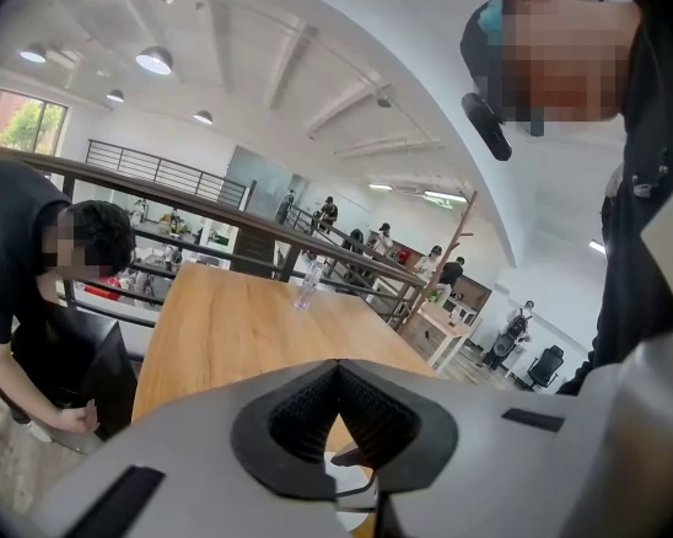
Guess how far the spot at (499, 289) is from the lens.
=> 3.20 meters
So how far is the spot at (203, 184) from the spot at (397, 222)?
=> 5.61 meters
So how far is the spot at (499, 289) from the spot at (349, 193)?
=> 4.78 meters
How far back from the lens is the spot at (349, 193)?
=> 5.55 meters
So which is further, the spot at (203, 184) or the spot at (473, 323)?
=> The spot at (203, 184)
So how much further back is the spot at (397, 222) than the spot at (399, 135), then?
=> 2.18 meters
